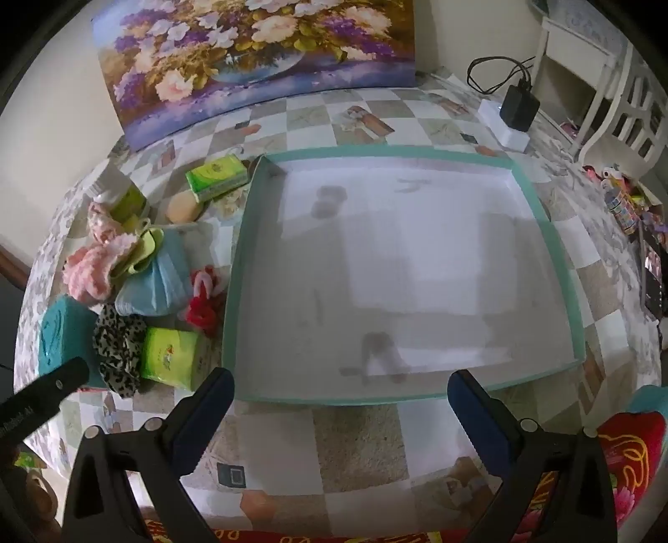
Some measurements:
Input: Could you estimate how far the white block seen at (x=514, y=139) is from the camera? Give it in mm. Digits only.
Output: 268
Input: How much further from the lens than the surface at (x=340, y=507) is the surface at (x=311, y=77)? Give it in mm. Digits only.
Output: 193
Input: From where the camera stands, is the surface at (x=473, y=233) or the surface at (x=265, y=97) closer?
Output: surface at (x=473, y=233)
